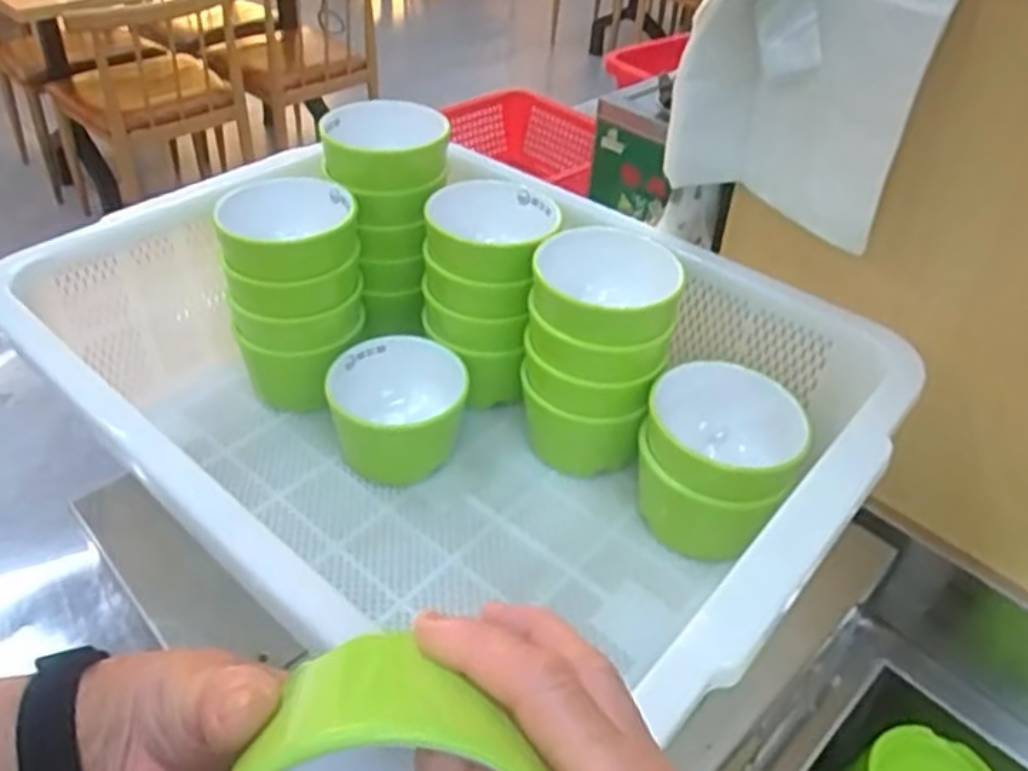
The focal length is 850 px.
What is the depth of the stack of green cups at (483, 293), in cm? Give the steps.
Opposite edges: (521, 183), (468, 405)
Physical size: about 19.4 cm
Size in pixels = sqrt((521 - 468)^2 + (405 - 183)^2) = 228 px
Distance = focal length * physical size / size in pixels = 850 * 19.4 / 228 = 72.3 cm
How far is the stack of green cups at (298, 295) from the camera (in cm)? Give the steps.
Opposite edges: (282, 177), (302, 413)
Physical size: about 19.7 cm
Size in pixels = sqrt((302 - 282)^2 + (413 - 177)^2) = 237 px
Distance = focal length * physical size / size in pixels = 850 * 19.7 / 237 = 70.7 cm
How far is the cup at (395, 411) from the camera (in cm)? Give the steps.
Opposite edges: (395, 336), (395, 487)
Physical size: about 12.1 cm
Size in pixels = 487 - 336 = 151 px
Distance = focal length * physical size / size in pixels = 850 * 12.1 / 151 = 68.1 cm
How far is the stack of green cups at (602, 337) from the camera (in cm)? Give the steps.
Opposite edges: (614, 225), (582, 477)
Physical size: about 19.7 cm
Size in pixels = sqrt((614 - 582)^2 + (477 - 225)^2) = 254 px
Distance = focal length * physical size / size in pixels = 850 * 19.7 / 254 = 65.9 cm
